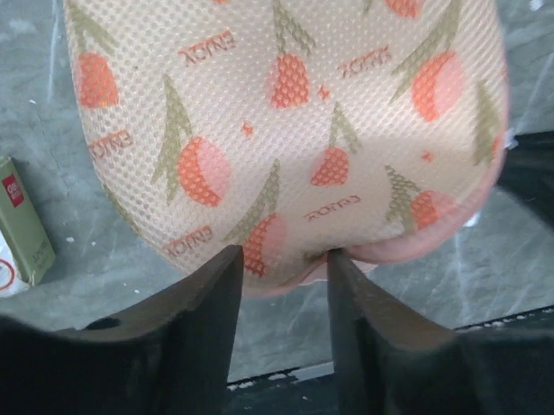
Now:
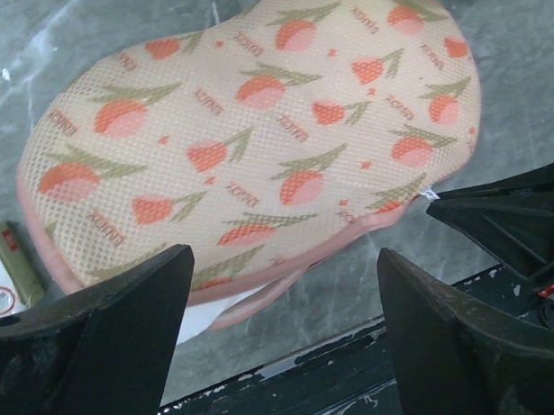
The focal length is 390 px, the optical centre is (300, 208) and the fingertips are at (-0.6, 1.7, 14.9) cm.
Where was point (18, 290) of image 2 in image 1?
[19, 262]
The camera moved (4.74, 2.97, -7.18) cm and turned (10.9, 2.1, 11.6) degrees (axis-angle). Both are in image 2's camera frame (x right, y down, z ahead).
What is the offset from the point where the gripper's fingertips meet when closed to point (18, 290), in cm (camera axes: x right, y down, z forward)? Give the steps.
Match in image 1: (19, 262)
Lens distortion: small
Without the rotation = (19, 262) rotated by (-10.9, -2.1, -11.6) degrees = (4, 406)
Disparity in y = 406 − 290 = 116 px
Pixels from centre = 406 − 208 = 198 px
Depth = (focal length × move down − pixels from centre × move ahead) ÷ disparity = (390 × 2.97 − 198 × (-7.18)) ÷ 116 = (1158.3 − (-1421.64)) ÷ 116 = 2579.94 ÷ 116 = 22.2 cm
Right of the camera ≈ -16.3 cm
Down from the camera ≈ 4.7 cm
From the fingertips = (right, down, depth) − fingertips = (-16.3, 4.7, 22.2) − (-0.6, 1.7, 14.9) = (-15.7, 3.0, 7.3) cm
Between the fingers? no
